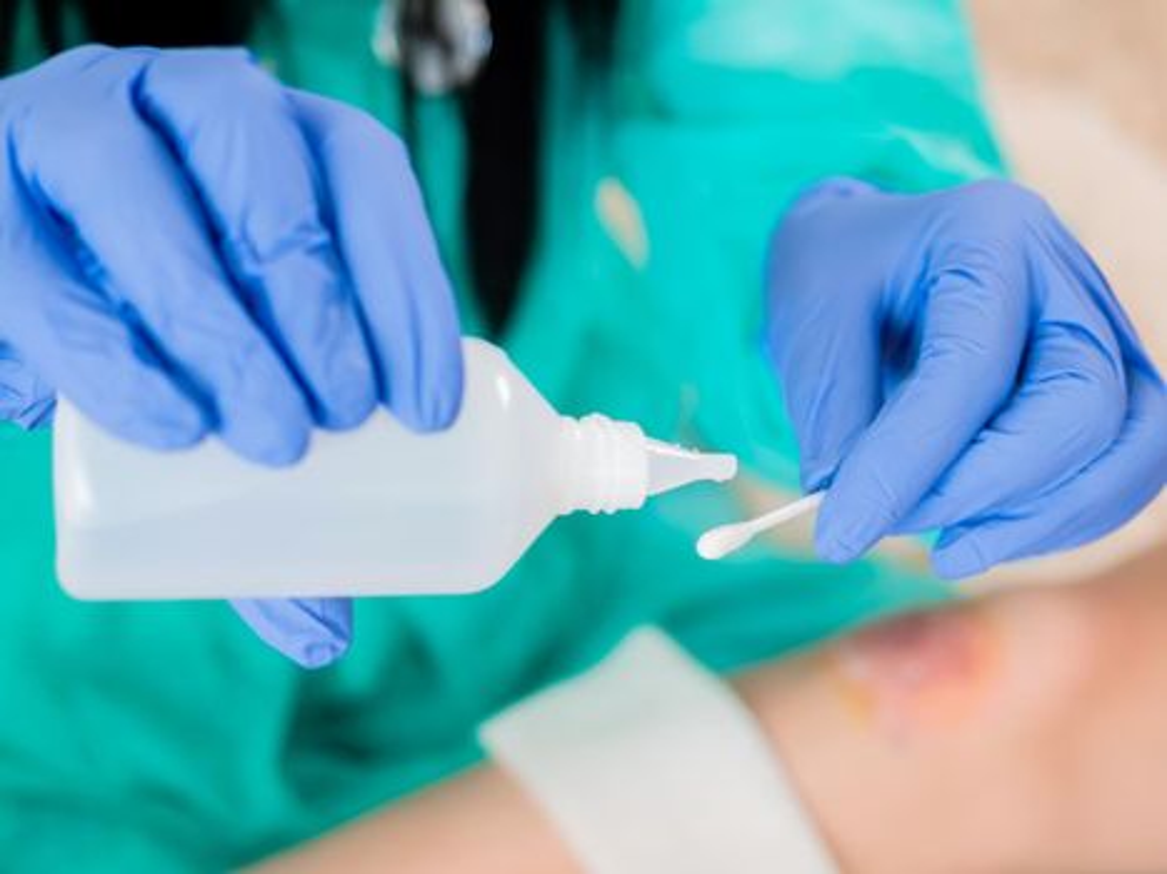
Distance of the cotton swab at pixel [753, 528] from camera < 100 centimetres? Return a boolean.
true
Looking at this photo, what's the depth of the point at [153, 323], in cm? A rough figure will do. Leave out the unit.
42
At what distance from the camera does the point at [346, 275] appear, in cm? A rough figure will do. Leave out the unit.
43
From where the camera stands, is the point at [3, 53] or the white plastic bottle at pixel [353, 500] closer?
white plastic bottle at pixel [353, 500]
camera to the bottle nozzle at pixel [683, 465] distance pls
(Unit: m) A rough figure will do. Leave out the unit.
0.44
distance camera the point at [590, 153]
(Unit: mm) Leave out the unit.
615
